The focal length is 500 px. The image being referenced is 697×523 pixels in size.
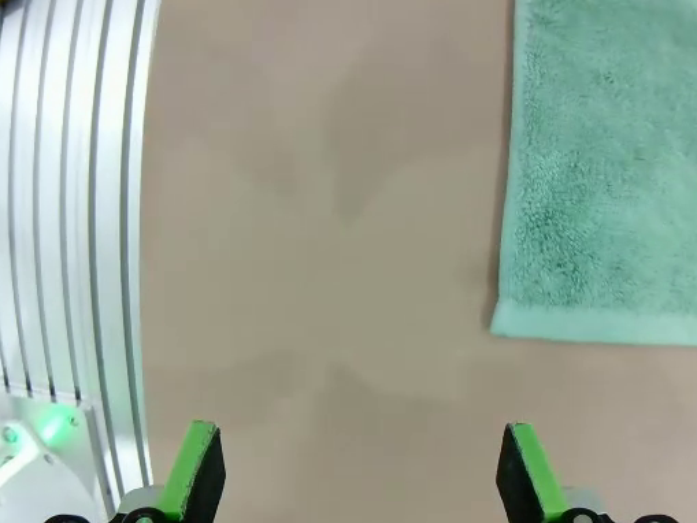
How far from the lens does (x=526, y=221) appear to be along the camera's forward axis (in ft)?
0.726

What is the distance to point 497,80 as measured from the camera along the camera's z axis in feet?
0.691

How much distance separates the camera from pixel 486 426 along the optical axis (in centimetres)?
24.2

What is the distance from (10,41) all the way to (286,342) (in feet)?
1.227

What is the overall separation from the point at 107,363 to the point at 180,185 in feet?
0.806

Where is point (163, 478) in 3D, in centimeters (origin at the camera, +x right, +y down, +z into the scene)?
(-10.7, 12.3, 25.2)

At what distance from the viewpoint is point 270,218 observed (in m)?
0.224

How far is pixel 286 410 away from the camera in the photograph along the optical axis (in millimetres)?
242

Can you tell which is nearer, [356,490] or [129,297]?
[356,490]

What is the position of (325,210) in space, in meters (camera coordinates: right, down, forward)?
(-0.011, -0.023, 0.223)

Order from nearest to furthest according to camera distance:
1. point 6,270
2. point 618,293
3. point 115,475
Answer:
point 618,293 < point 6,270 < point 115,475

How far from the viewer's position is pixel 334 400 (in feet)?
0.789

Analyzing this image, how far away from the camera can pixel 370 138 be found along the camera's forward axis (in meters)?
0.217

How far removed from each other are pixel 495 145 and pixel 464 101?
0.024 m

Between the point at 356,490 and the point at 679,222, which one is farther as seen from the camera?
the point at 356,490

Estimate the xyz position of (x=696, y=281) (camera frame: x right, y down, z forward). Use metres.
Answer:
(0.190, 0.008, 0.224)

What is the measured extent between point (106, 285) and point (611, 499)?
405 mm

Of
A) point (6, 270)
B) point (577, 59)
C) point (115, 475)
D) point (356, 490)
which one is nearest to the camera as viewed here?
point (577, 59)

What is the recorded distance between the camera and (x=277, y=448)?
0.247 m

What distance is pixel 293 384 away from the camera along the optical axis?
0.785 feet

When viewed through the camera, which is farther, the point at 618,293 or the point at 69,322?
the point at 69,322

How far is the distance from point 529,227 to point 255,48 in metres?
0.151

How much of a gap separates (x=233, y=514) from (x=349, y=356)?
12.2 cm
